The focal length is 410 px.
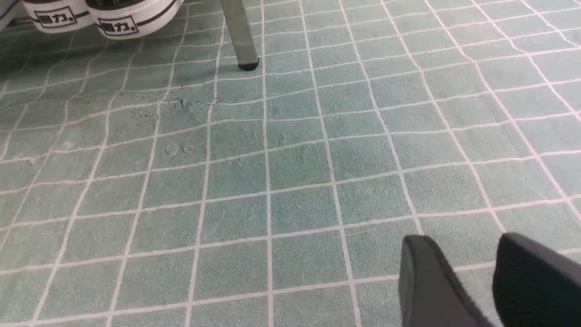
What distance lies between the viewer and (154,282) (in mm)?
264

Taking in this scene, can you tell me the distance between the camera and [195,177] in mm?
327

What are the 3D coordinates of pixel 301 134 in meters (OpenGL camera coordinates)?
(0.002, 0.030, -0.338)

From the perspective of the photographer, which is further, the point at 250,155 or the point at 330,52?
the point at 330,52

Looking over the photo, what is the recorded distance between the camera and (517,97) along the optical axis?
349mm

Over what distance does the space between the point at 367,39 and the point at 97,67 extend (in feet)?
1.024

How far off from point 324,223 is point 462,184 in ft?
0.327

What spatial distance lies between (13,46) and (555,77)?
65.4cm

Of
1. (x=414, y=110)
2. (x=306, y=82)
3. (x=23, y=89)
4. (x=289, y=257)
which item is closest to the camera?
(x=289, y=257)

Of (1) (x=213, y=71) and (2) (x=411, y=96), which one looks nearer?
(2) (x=411, y=96)

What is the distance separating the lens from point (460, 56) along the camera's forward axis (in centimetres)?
40.6

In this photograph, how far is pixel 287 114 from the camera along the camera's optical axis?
37.4cm

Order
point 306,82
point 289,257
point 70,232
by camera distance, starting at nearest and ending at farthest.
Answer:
point 289,257
point 70,232
point 306,82

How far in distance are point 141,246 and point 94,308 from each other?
0.047 meters

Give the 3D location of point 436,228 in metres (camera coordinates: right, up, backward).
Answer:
(0.087, -0.037, -0.262)

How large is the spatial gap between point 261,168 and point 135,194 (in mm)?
100

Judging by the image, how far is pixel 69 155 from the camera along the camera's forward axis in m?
0.370

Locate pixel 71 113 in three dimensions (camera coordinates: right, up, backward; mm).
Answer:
(-228, 58, -413)

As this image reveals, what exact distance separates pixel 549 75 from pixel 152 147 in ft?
1.163

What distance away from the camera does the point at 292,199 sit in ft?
0.971

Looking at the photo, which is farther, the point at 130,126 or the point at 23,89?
the point at 23,89

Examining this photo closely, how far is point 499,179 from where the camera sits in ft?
0.941

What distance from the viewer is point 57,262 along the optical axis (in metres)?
0.286
